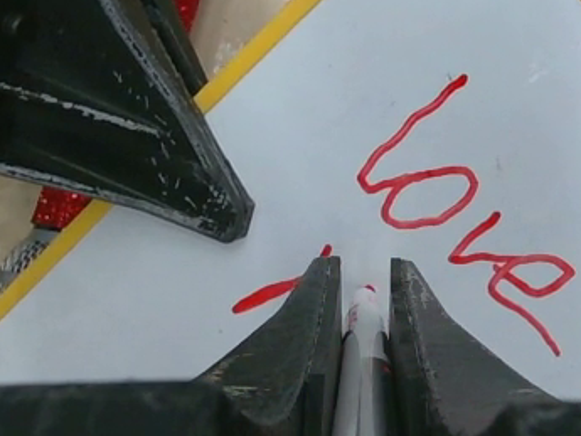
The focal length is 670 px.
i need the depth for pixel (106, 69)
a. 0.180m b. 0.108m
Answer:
a
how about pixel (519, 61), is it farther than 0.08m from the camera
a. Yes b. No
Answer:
a
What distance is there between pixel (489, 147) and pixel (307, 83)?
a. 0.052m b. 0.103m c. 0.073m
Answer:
a
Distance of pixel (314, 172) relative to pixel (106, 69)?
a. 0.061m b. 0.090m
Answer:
a
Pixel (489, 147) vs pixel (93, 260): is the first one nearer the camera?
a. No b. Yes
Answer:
b
